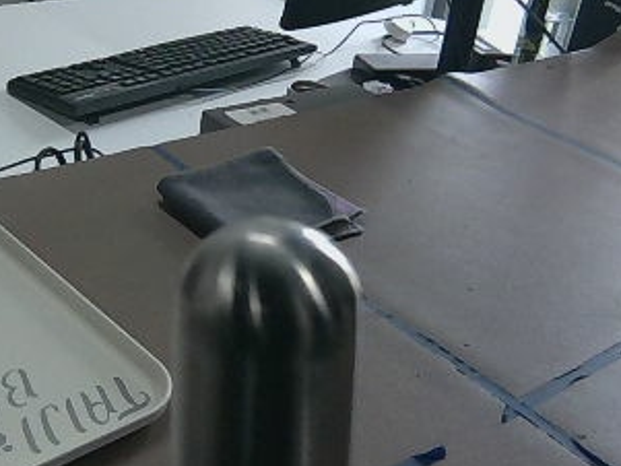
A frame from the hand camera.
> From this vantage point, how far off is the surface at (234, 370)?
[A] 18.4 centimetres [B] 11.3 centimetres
B
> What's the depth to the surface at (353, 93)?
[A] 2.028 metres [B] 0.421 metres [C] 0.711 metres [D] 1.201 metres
D
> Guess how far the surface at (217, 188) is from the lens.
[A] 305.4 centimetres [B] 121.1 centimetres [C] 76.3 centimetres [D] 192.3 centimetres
C
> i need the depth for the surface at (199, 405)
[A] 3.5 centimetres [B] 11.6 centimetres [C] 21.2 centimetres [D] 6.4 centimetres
B
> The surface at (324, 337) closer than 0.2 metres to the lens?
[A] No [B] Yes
B
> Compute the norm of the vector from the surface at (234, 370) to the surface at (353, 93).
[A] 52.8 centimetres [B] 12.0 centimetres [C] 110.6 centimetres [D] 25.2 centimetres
C
